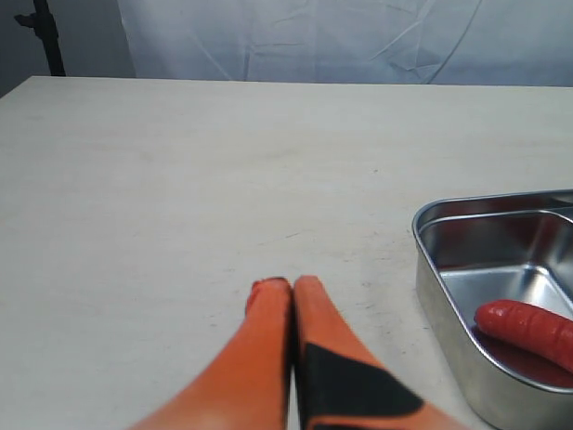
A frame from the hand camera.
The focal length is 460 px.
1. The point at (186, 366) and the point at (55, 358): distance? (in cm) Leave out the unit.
8.5
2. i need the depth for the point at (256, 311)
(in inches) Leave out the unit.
3.8
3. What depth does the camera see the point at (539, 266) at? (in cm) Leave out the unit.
35.9
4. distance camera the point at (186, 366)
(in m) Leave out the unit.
0.297
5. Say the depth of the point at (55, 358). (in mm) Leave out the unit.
303
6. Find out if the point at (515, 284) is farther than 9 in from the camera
Yep.
